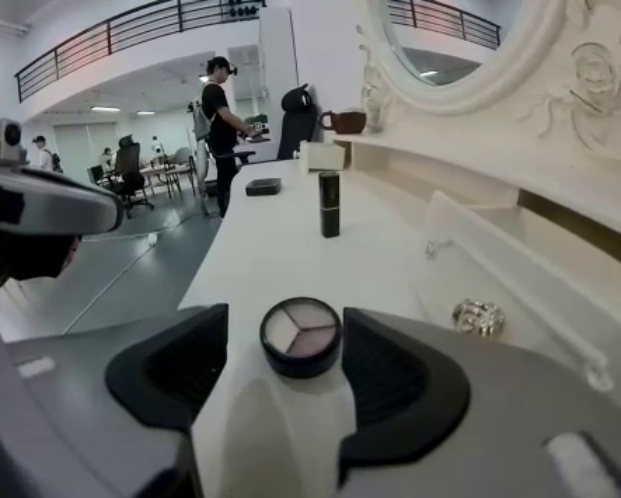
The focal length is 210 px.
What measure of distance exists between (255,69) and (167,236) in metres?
3.46

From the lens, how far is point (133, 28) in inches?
63.29

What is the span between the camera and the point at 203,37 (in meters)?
2.06

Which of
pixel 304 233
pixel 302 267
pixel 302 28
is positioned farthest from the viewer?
pixel 302 28

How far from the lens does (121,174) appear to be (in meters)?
2.19

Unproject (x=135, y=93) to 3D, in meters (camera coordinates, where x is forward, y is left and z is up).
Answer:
(2.790, 3.735, 3.173)

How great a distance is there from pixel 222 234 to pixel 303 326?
7.53 inches

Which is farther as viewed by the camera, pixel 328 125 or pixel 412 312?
pixel 328 125

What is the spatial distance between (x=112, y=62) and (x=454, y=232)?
5041mm

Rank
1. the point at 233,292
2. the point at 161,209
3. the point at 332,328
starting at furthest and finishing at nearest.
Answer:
the point at 161,209 > the point at 233,292 > the point at 332,328

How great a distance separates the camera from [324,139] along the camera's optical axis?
3.577 feet

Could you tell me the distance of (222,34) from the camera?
2.10 metres

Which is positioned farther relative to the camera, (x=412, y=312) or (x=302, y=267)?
(x=302, y=267)

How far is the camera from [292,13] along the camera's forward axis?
1.00 metres

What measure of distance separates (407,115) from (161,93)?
16.735 feet

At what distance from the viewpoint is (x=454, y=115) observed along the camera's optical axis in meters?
0.28

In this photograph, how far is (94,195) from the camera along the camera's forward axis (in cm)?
8.8

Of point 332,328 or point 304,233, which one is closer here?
point 332,328

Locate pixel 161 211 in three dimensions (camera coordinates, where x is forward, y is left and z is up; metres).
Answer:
(2.501, 2.075, 0.458)

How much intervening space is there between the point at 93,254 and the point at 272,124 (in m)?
2.24

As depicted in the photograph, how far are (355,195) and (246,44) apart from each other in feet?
12.53

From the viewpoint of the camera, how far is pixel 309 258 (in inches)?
8.51

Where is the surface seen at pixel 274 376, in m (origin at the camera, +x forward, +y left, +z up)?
(0.119, 0.019, -0.076)
